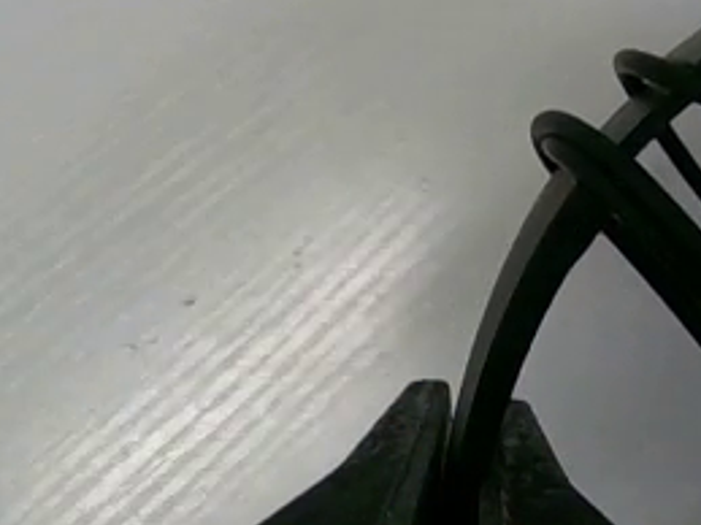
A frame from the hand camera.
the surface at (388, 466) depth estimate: 10.8 centimeters
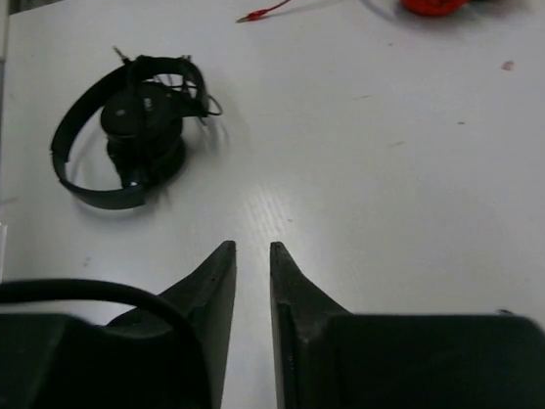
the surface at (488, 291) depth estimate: 29.0 centimeters
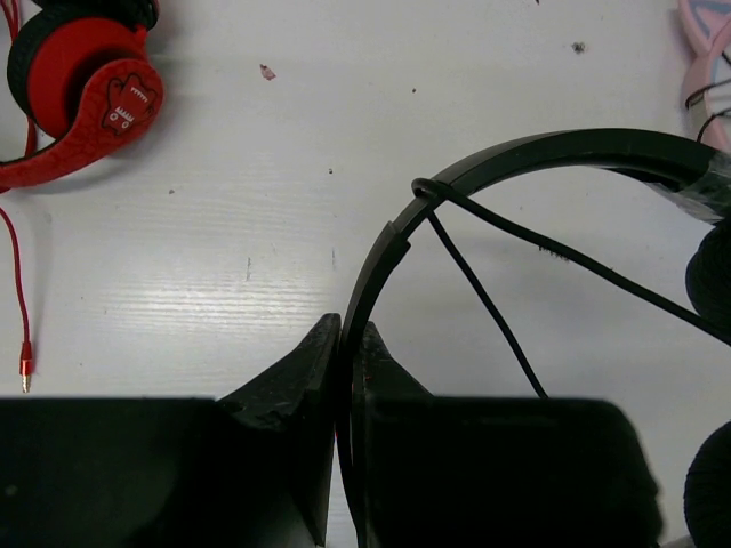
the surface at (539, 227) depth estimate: 35.3 centimeters
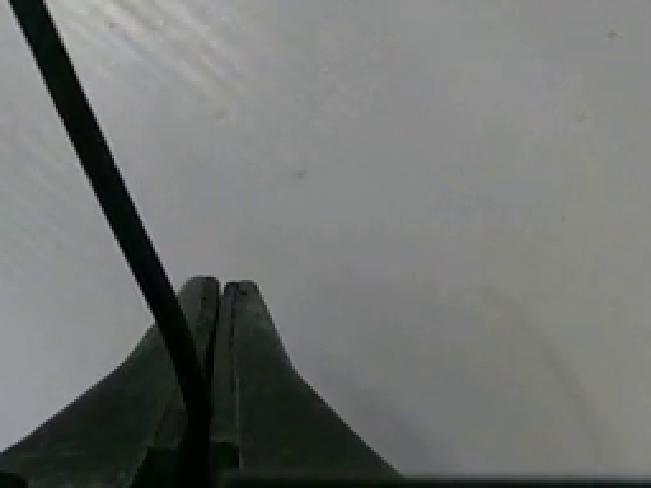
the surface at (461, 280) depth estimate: 25.4 centimeters
